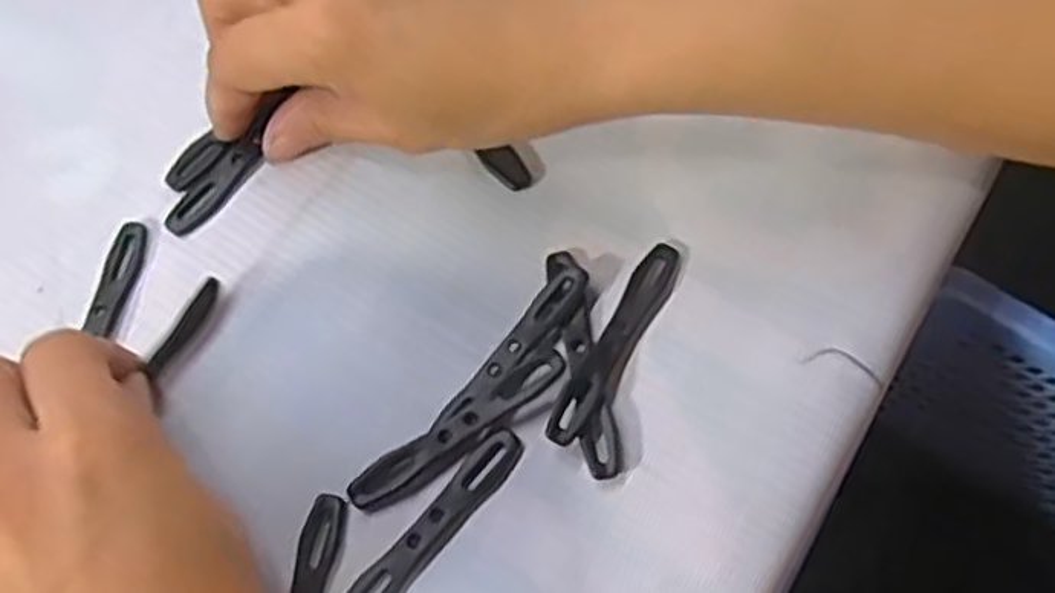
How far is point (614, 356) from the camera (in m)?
0.281
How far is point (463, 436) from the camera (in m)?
0.271
